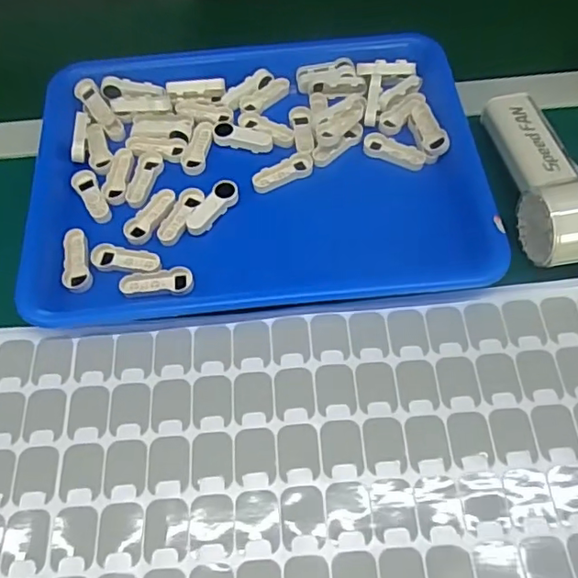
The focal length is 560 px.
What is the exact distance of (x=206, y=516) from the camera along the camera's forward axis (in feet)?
1.072

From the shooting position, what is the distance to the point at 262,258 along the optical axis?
42.2cm

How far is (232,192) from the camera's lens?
429 mm

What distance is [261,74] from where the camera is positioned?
47.9cm

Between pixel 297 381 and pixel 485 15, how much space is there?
2.031 ft

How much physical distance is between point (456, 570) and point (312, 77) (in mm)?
383

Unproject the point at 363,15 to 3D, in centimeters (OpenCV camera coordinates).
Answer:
(10.6, -38.9, 79.8)

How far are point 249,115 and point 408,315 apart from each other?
22.1 cm

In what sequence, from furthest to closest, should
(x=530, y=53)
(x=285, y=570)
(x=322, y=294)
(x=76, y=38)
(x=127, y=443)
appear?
1. (x=76, y=38)
2. (x=530, y=53)
3. (x=322, y=294)
4. (x=127, y=443)
5. (x=285, y=570)

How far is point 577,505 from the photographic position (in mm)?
323

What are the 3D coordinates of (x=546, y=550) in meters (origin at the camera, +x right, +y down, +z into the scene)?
(0.143, 0.145, 0.312)

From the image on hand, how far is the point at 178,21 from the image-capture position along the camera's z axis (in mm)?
1033

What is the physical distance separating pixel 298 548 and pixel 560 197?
276 millimetres

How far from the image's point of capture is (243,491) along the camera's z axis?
0.333 meters

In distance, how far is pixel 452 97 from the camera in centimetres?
45.5

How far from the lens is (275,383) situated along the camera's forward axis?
0.363 meters

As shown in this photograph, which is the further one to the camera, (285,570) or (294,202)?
(294,202)

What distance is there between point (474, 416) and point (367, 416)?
0.219 ft

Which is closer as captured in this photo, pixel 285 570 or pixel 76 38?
pixel 285 570

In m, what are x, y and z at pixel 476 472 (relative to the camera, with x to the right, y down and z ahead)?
(0.111, 0.109, 0.334)

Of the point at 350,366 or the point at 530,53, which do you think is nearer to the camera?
the point at 350,366

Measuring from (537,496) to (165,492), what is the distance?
0.218m

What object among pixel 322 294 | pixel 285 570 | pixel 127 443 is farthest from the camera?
pixel 322 294
